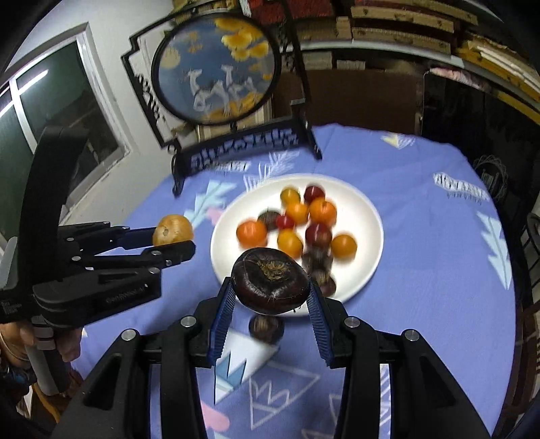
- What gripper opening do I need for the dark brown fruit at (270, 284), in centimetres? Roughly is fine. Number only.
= 4
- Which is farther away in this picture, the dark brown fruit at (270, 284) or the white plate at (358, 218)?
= white plate
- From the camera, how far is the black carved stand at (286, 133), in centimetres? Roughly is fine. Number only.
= 49
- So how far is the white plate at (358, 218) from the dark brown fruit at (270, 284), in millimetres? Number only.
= 250
